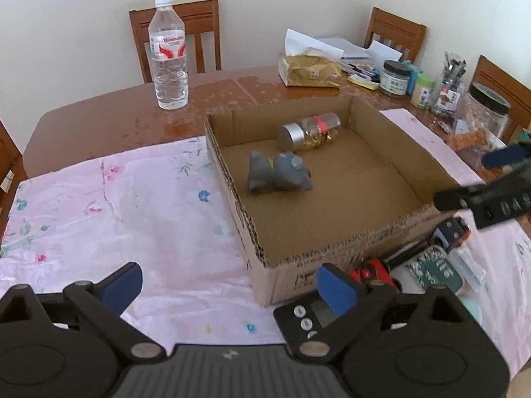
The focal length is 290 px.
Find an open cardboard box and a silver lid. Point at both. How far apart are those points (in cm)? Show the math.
Open cardboard box: at (241, 209), depth ≈ 23.2 cm
Silver lid: at (292, 137), depth ≈ 35.9 cm
Difference across the image ≈ 11.3 cm
Depth difference = 35.9 − 23.2 = 12.7 cm
Straight-line distance = √(difference across the image² + depth difference²) = √(11.3² + 12.7²) = 17.0 cm
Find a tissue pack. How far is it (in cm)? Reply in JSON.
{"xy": [310, 70], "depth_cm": 55.7}
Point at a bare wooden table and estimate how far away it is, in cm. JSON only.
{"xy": [99, 117], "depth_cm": 52.3}
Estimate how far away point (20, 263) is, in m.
0.272
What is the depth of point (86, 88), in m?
1.114
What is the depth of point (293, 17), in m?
1.194
